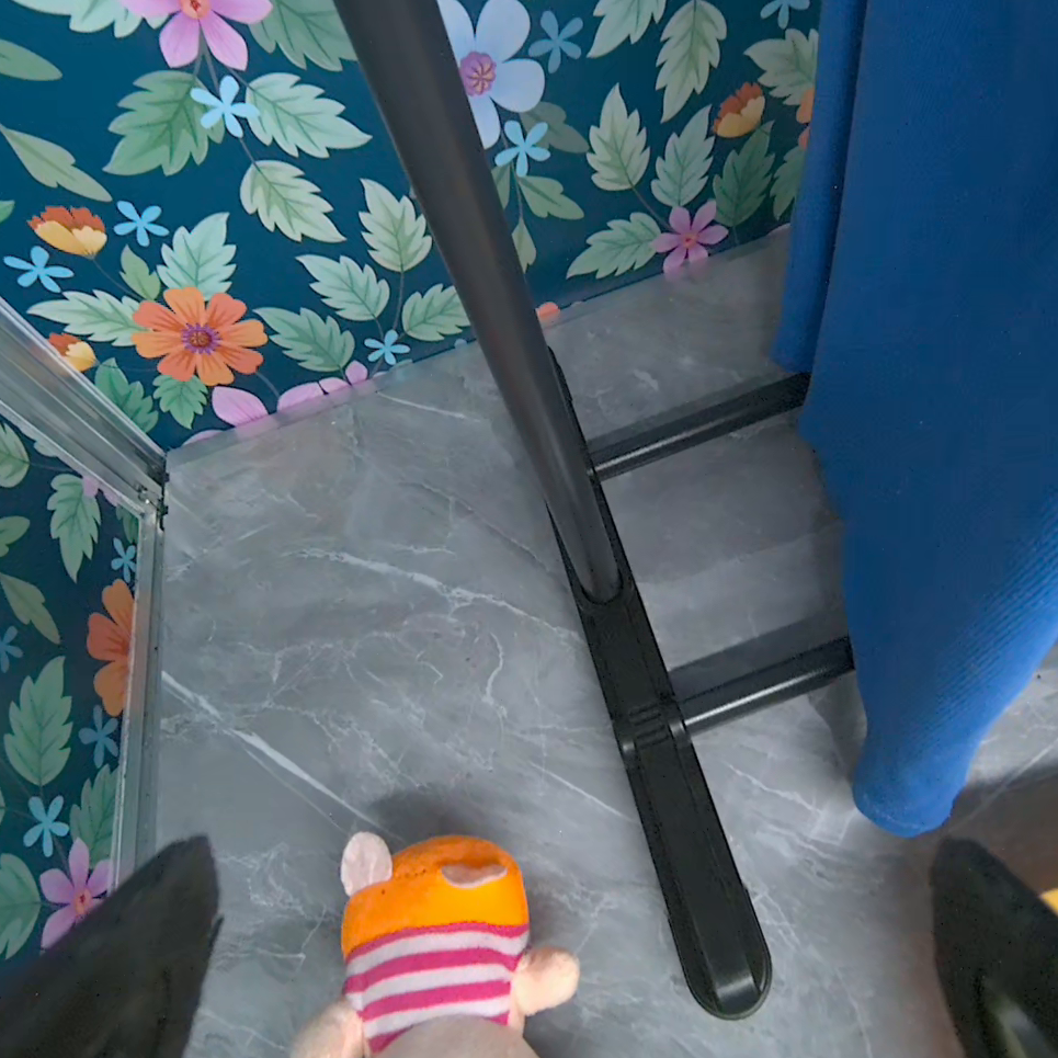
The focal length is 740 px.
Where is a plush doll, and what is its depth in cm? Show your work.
Pixel: (447, 981)
Edges: (346, 973), (578, 979)
Apparent size = √((578 − 346)² + (979 − 973)²) = 232 px
Physical size ≈ 9.7 cm
Distance from the camera = focal length × physical size ÷ apparent size = 740 × 9.7 ÷ 232 = 30.9 cm
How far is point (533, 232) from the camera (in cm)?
54.4
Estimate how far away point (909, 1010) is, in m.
0.33
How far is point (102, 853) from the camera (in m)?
0.46
